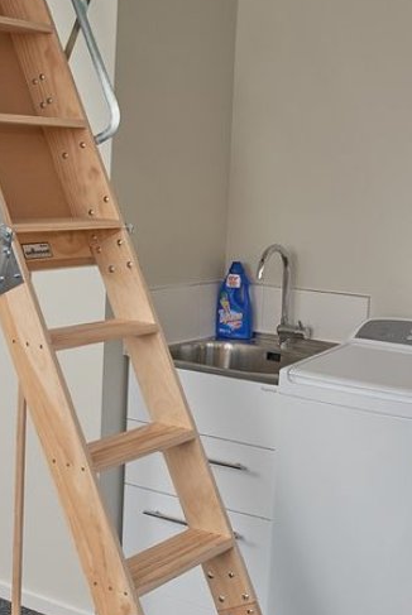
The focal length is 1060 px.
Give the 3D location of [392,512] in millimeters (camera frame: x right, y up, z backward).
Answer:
(505, -552, -2915)

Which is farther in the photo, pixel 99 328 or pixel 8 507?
pixel 8 507

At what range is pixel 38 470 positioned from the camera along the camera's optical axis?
3.58 m

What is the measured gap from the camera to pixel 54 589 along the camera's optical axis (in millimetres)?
3579

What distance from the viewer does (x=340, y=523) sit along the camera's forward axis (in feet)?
9.85

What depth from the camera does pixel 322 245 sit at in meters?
3.75

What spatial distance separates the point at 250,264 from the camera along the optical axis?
3.89m

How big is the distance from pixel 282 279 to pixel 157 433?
125cm

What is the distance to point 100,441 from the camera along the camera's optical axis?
2.54m

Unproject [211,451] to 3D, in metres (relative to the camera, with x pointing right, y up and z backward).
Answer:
(0.02, -0.45, -3.33)

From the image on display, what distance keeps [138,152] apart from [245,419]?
36.5 inches

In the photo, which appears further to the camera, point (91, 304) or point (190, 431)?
point (91, 304)

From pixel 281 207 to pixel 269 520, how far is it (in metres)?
1.16

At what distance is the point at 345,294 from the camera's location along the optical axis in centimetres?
371

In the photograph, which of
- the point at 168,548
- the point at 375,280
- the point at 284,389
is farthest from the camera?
the point at 375,280

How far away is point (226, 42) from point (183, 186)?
0.58 metres

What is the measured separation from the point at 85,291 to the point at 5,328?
2.90 ft

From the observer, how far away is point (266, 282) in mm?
3851

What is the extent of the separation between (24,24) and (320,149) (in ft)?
4.38

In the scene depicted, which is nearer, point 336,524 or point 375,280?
point 336,524

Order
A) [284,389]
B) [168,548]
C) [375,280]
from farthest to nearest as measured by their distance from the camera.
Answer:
[375,280] → [284,389] → [168,548]

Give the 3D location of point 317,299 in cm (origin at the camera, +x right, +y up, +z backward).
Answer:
(39, 3, -376)

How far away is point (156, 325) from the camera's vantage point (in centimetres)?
277
